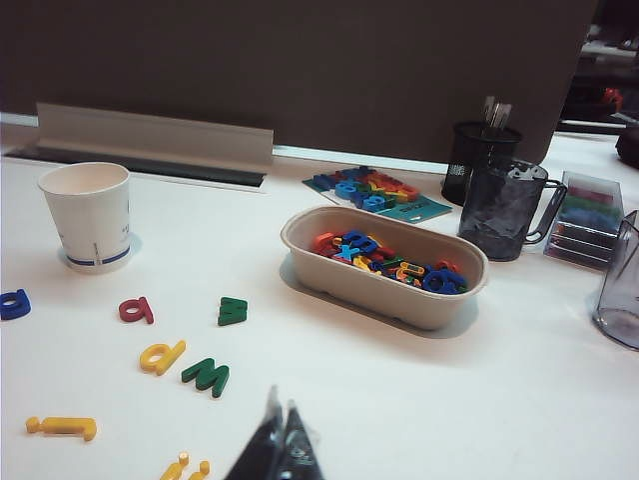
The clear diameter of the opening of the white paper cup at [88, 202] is 2.7in.
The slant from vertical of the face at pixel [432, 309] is 20 deg.
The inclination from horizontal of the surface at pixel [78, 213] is 81 deg.
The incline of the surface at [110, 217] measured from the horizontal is 82 deg.
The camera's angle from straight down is 61 deg.
